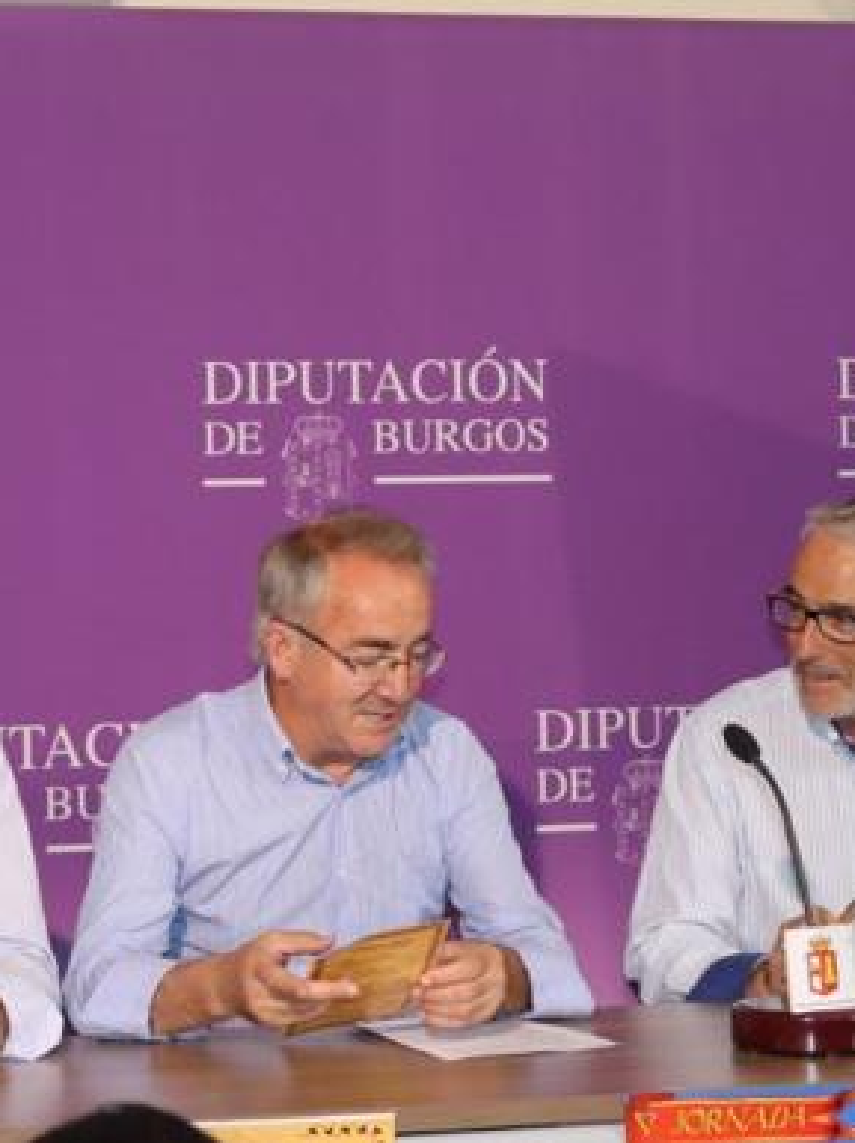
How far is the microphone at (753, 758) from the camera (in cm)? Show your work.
Opposite edges: (729, 723), (815, 919)
Actual size parallel to the image plane ≈ 28.3 cm
Apparent size = √((815 - 729)² + (919 - 723)²) = 214 px
Focal length ≈ 2600 px
Distance from the camera = focal length × actual size / apparent size = 2600 × 28.3 / 214 = 343.8 cm
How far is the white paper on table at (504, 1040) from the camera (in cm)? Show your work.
Opposite edges: (389, 1042), (609, 1038)
Actual size parallel to the image plane ≈ 27.6 cm
Apparent size = √((609 - 389)² + (1042 - 1038)²) = 220 px
Distance from the camera = focal length × actual size / apparent size = 2600 × 27.6 / 220 = 326.2 cm
